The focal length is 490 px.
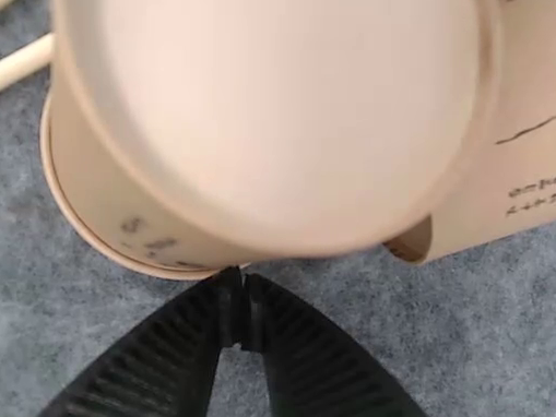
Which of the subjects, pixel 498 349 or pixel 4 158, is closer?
pixel 4 158

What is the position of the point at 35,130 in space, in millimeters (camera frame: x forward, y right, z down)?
(126, -62, -20)

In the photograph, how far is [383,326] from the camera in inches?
6.08

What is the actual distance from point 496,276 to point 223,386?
0.10 metres

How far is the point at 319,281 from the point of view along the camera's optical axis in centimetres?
14.8

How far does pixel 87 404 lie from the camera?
0.08 meters

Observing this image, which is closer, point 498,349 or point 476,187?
point 476,187

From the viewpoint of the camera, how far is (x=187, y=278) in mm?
133

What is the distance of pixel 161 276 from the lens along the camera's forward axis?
0.426 ft

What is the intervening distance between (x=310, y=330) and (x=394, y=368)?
0.06m

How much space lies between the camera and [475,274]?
16.5cm

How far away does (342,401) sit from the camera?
88mm

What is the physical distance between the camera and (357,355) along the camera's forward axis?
0.10 m

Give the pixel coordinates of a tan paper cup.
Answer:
(121, 202)

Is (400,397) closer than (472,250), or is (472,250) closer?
(400,397)

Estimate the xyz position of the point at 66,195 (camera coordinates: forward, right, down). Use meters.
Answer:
(0.118, -0.051, -0.003)

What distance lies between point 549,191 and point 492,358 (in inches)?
3.18

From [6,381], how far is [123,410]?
0.06 m
